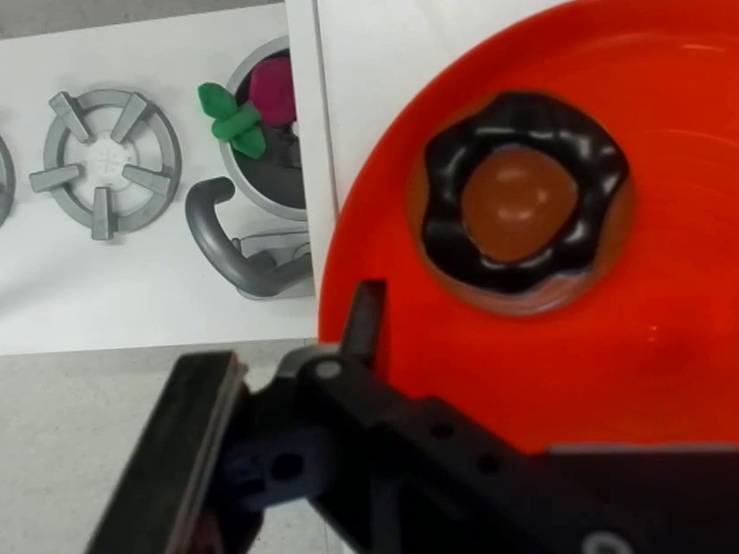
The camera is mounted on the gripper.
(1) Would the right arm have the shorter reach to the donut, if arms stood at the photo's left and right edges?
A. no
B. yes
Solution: B.
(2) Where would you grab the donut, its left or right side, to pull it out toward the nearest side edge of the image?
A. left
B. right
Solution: B.
